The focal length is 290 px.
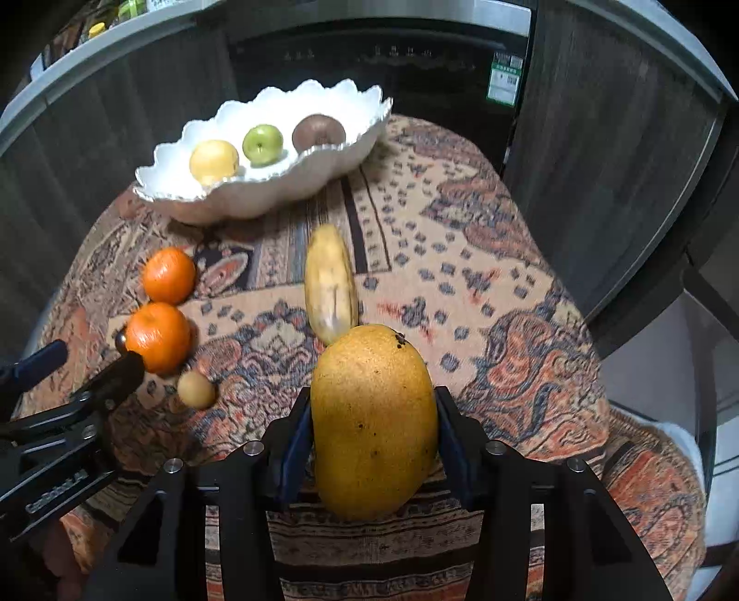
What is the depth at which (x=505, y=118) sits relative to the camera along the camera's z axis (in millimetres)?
325

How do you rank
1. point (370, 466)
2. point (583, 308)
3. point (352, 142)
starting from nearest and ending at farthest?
point (370, 466)
point (352, 142)
point (583, 308)

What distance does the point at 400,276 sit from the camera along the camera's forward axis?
0.620 feet

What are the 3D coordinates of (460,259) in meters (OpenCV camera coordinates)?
(0.063, -0.042, 0.196)

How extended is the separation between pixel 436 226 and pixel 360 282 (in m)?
0.08

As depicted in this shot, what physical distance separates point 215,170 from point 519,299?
11.95 inches

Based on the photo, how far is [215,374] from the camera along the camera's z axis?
15.6cm

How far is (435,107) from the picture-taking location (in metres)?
0.37

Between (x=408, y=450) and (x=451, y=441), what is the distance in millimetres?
15

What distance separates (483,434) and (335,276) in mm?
117

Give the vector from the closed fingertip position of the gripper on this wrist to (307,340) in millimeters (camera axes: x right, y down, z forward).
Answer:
(-41, -23, 38)

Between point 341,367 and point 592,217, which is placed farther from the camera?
point 592,217

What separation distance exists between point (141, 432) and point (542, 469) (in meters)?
0.22

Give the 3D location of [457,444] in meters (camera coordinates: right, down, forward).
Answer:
(0.025, 0.038, 0.078)

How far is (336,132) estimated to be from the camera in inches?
9.29

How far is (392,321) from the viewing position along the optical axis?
17.2 cm

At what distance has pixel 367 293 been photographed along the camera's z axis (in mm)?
184

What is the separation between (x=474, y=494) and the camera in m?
0.06

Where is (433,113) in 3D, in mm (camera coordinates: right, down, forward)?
(100, -339, 377)

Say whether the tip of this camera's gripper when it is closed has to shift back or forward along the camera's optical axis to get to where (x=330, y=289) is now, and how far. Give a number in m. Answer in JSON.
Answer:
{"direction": "forward", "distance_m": 0.029}

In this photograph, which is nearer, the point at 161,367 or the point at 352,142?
the point at 161,367

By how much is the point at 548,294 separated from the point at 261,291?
0.675 feet

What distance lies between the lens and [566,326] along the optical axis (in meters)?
0.16

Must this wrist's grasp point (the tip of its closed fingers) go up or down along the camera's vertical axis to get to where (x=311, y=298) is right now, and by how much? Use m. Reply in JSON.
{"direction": "up", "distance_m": 0.047}

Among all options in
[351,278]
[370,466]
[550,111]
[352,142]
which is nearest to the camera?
[370,466]

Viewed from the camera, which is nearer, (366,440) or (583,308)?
(366,440)

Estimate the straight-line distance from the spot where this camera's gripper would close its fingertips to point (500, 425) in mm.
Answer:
70
